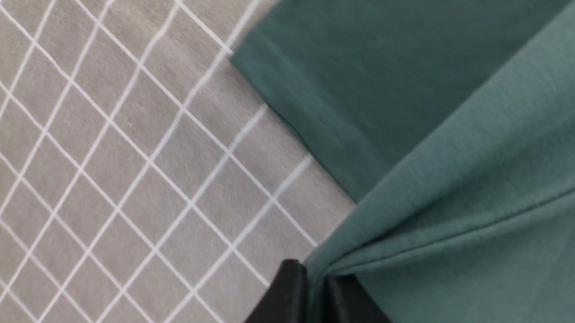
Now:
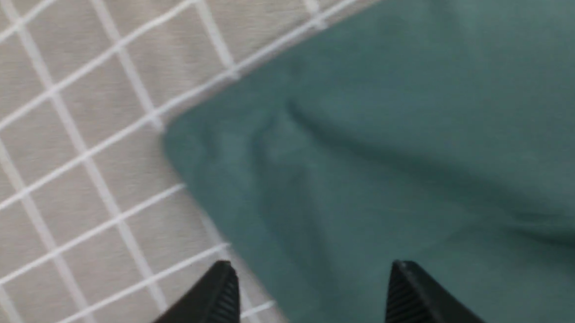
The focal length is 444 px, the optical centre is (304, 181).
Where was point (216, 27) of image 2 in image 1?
[208, 16]
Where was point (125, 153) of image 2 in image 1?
[177, 143]
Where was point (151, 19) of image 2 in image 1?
[163, 31]
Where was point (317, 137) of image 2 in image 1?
[308, 68]
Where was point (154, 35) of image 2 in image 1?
[169, 42]
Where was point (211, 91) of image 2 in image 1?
[221, 68]
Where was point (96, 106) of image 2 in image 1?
[147, 115]
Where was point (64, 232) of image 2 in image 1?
[155, 224]
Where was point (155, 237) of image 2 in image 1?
[219, 203]
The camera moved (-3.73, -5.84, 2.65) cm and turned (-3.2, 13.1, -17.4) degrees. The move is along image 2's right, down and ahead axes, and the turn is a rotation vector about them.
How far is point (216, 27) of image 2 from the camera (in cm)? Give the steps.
In image 1: (208, 16)
Lens distortion: small
Corrected for the turn = (208, 16) rotated by (3.2, -13.1, 17.4) degrees = (157, -64)
Parallax in y = -64 - 27 = -91 px
Pixels from centre = -64 - 181 = -245 px
Depth = (focal length · move down - pixels from centre · move ahead) / parallax = (444 · (-5.84) - (-245) · 2.65) / (-91) = (-2592.96 - (-649.25)) / (-91) = -1943.71 / (-91) = 21.4 cm
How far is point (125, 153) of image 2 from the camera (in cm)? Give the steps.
In image 1: (177, 143)
Lens distortion: small
Corrected for the turn = (177, 143) rotated by (3.2, -13.1, 17.4) degrees = (81, 57)
Parallax in y = 57 - 153 = -96 px
Pixels from centre = 57 - 181 = -124 px
Depth = (focal length · move down - pixels from centre · move ahead) / parallax = (444 · (-5.84) - (-124) · 2.65) / (-96) = (-2592.96 - (-328.6)) / (-96) = -2264.36 / (-96) = 23.6 cm
